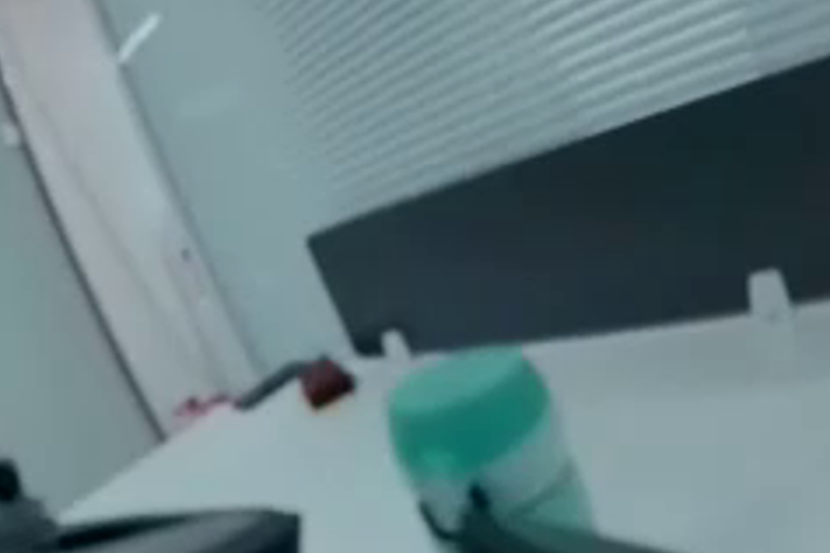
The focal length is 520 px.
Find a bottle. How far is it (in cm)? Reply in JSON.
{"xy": [485, 442], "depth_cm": 15.3}
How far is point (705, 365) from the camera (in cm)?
47.4
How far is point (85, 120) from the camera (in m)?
2.082
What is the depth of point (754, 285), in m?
0.488
